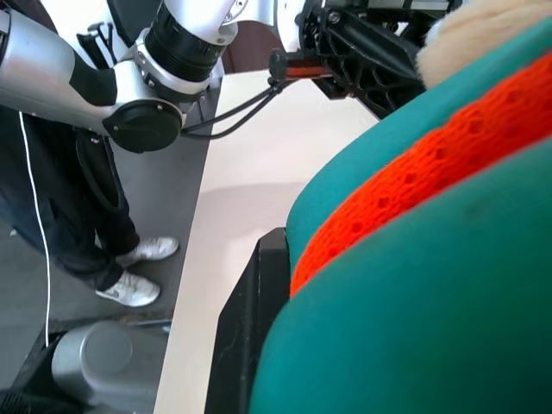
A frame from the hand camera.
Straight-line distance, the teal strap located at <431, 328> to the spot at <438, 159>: 2.8 centimeters.
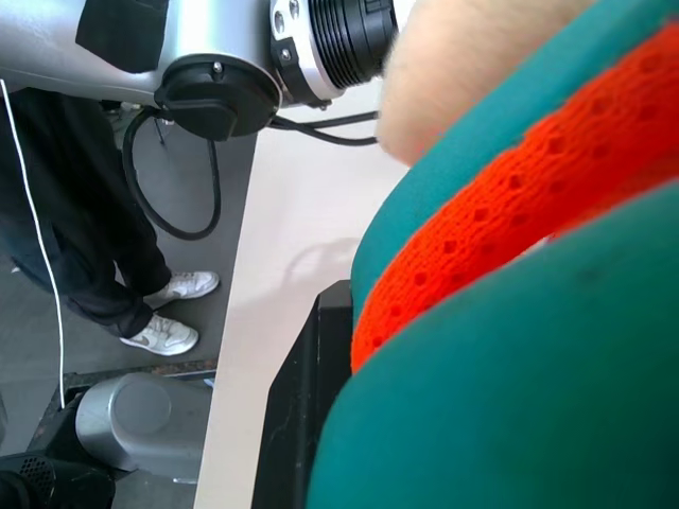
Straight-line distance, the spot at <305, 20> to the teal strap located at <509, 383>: 19.4 centimeters.
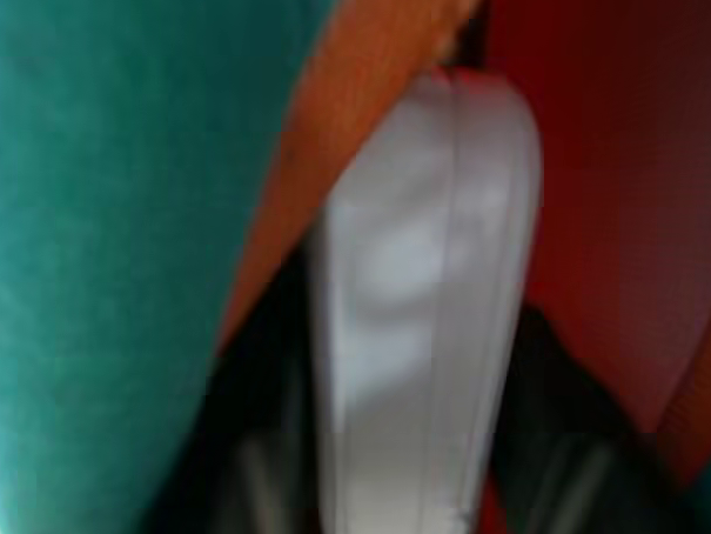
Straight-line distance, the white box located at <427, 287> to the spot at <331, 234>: 1.4 centimeters.
